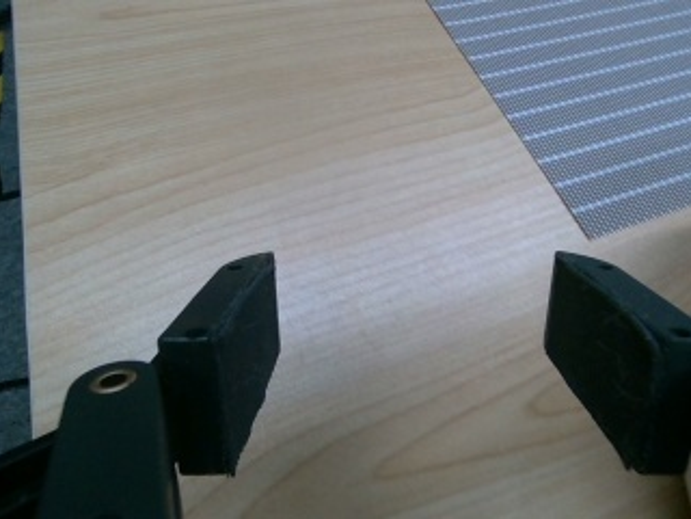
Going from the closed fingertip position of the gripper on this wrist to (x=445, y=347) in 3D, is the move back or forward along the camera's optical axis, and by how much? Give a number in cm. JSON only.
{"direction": "forward", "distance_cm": 3.6}

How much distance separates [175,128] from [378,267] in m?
0.101

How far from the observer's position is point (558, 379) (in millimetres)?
144

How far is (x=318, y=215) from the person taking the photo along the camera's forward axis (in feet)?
0.567

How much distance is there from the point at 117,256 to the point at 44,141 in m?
0.064

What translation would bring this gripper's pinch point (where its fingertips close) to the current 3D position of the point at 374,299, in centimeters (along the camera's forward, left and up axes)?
(4.4, 0.5, -0.6)

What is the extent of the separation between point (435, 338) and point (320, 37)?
5.96 inches

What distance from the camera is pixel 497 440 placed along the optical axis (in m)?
0.136

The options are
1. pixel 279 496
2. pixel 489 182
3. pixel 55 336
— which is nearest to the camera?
pixel 279 496

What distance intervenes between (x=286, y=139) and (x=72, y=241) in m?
0.085

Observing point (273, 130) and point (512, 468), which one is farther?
point (273, 130)

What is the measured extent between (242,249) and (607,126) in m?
0.161

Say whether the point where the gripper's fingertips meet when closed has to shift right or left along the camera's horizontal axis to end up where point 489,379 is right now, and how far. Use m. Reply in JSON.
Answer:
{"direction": "right", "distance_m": 0.030}

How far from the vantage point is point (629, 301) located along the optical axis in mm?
77

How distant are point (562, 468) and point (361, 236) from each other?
96 mm

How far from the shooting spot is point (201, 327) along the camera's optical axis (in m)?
0.074

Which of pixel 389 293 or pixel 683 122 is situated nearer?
pixel 389 293

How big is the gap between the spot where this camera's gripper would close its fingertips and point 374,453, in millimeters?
53

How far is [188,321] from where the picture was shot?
0.076 m

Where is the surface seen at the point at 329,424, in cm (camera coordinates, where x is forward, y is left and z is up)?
(13.8, 0.5, -4.9)

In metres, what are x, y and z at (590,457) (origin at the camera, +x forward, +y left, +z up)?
(0.133, -0.072, -0.058)

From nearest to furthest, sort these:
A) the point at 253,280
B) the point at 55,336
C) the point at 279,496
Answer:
1. the point at 253,280
2. the point at 279,496
3. the point at 55,336

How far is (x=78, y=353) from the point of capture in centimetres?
14.8

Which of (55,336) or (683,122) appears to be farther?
(683,122)

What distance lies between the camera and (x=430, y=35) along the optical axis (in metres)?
0.222

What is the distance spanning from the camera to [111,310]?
0.507ft

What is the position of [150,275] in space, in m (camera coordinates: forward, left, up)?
(0.160, 0.065, -0.005)
